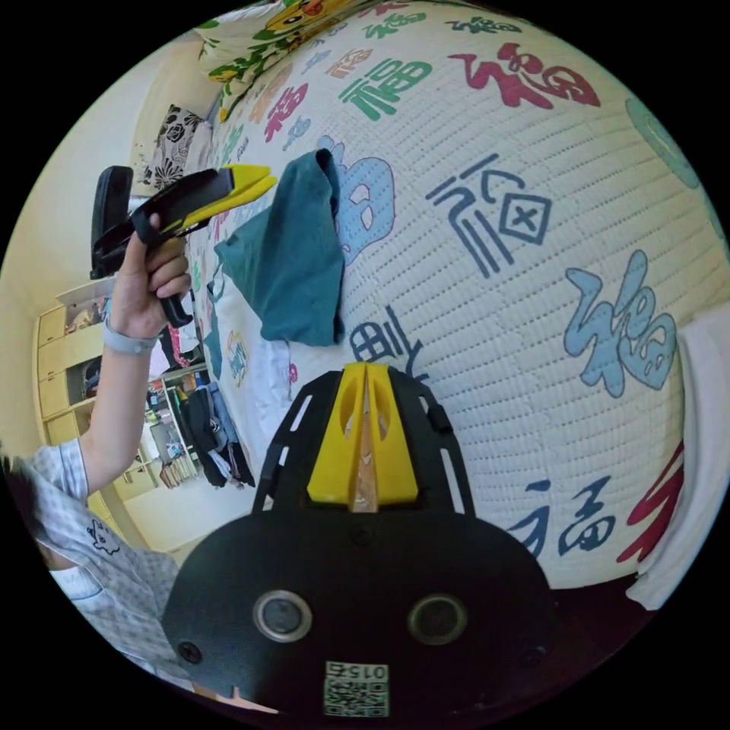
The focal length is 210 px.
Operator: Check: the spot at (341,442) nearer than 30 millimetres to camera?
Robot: Nope.
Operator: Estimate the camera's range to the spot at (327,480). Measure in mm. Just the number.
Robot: 62
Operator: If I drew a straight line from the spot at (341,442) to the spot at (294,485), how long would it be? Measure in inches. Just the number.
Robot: 1
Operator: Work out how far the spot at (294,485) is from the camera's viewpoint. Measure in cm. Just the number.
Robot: 6
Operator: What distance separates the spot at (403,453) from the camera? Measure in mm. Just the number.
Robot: 70
